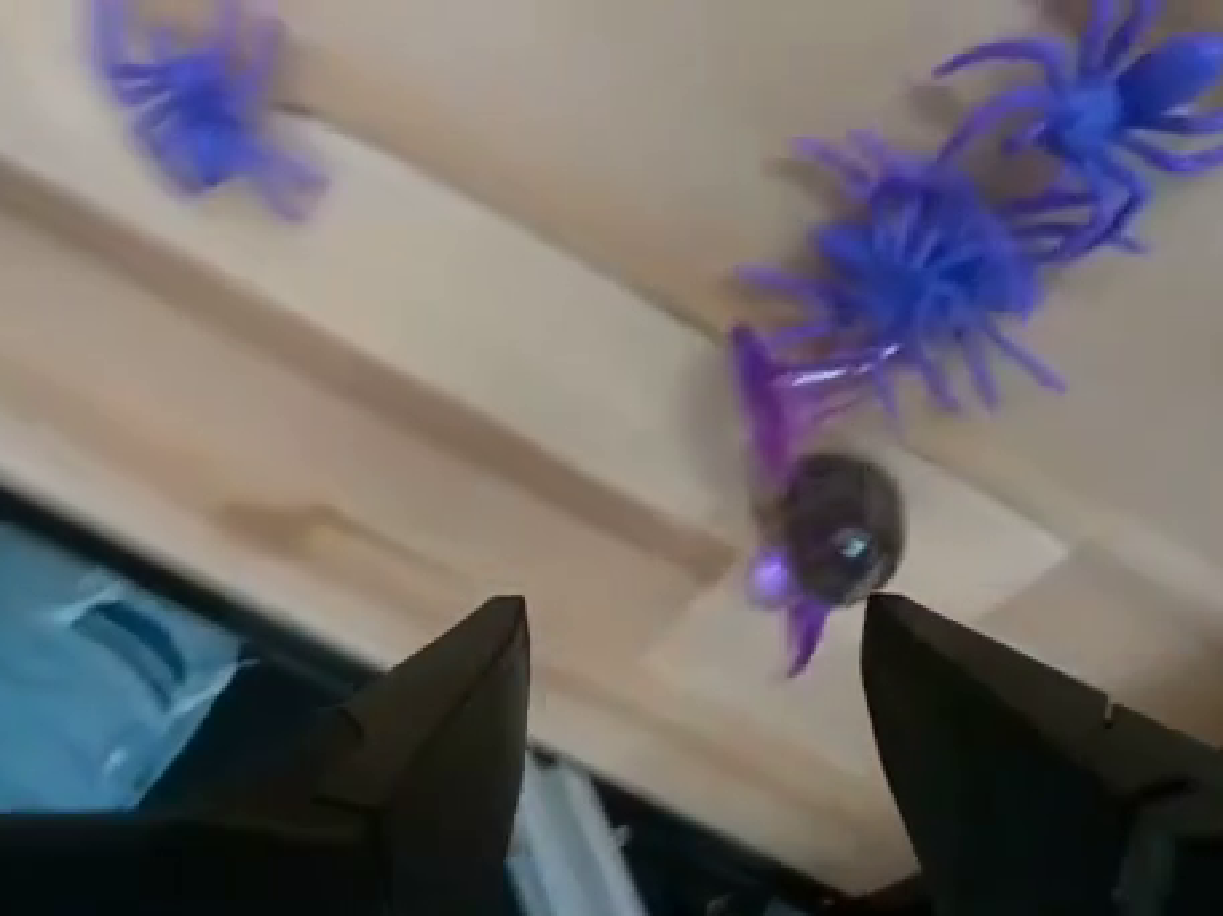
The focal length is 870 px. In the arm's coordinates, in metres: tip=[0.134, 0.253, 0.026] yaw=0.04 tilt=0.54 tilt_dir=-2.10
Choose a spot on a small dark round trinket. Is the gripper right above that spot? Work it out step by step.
Small dark round trinket: pixel (836, 523)
Going straight down, the gripper lands at: (760, 466)
Error right in the image ≈ 0.012 m
Error up in the image ≈ 0.001 m
Image right, in the arm's axes = (cos(yaw), sin(yaw)) = (cos(0.04), sin(0.04)) = (0.999, 0.040)
Image up, in the arm's axes = (-sin(yaw), cos(yaw)) = (-0.040, 0.999)
Move = error right · image right + error up · image up = 0.012 · (0.999, 0.040) + 0.001 · (-0.040, 0.999) = (0.012, 0.001) m
Goal = tip + move = (0.134, 0.253) + (0.012, 0.001) = (0.146, 0.254) m
Length of the move = √(0.012² + 0.001²) = 0.012 m
Lined up (within 0.02 m)? 0.012 < 0.02, so yes
